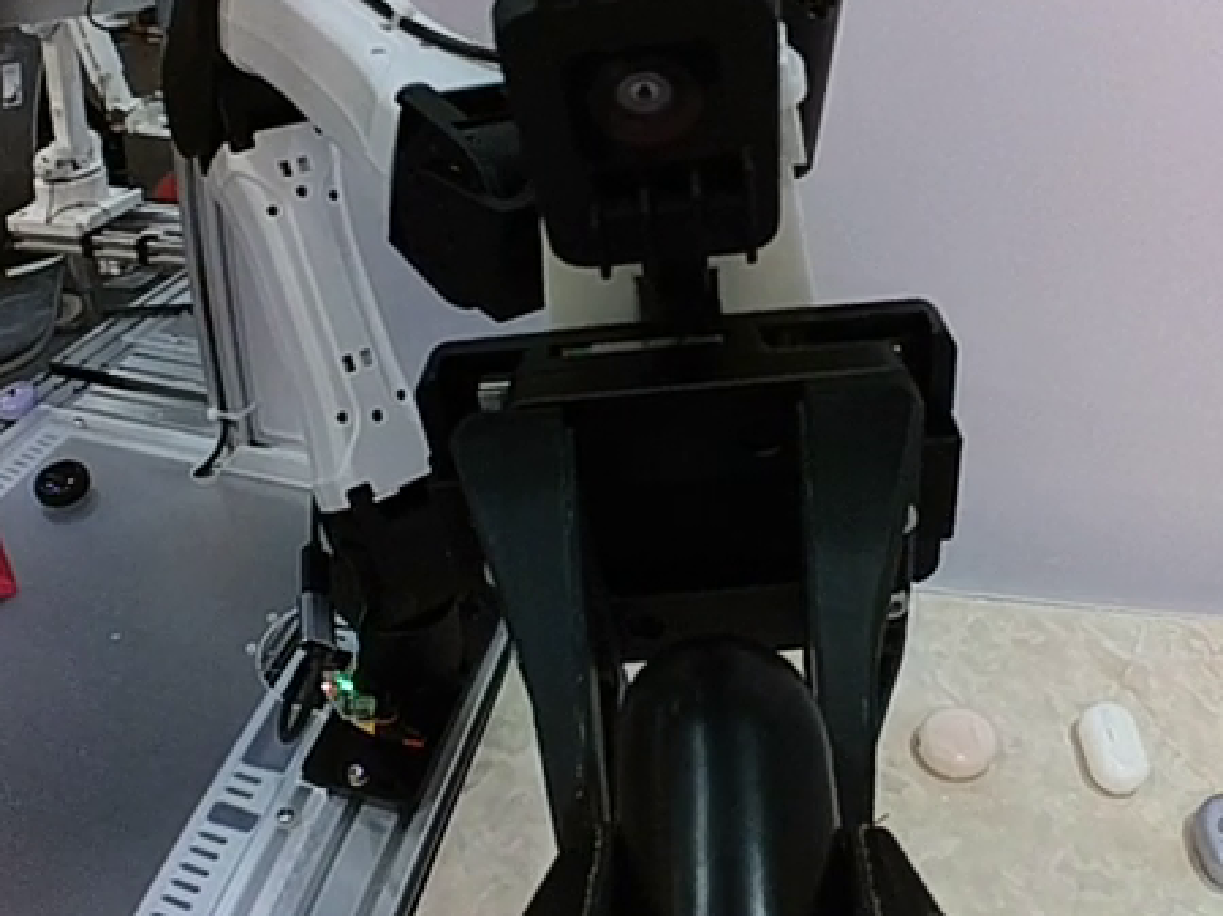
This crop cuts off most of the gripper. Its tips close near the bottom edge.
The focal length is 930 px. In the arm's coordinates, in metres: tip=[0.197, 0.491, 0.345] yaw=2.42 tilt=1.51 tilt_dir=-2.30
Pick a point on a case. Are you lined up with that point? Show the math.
Case: pixel (724, 805)
Where the gripper would land if lowered vertically: (732, 871)
Offset right in the picture ≈ -0.002 m
Offset up in the picture ≈ -0.002 m
Picture right, in the arm's axes = (cos(yaw), sin(yaw)) = (cos(2.42), sin(2.42)) = (-0.751, 0.661)
Picture up, in the arm's axes = (-sin(yaw), cos(yaw)) = (-0.661, -0.751)
Move = offset right · picture right + offset up · picture up = -0.002 · (-0.751, 0.661) + (-0.002) · (-0.661, -0.751) = (0.003, 0.000) m
Goal = tip + move = (0.197, 0.491) + (0.003, 0.000) = (0.200, 0.491) m
Length of the move = √(0.003² + 0.000²) = 0.003 m
Lined up (within 0.02 m)? 0.003 < 0.02, so yes
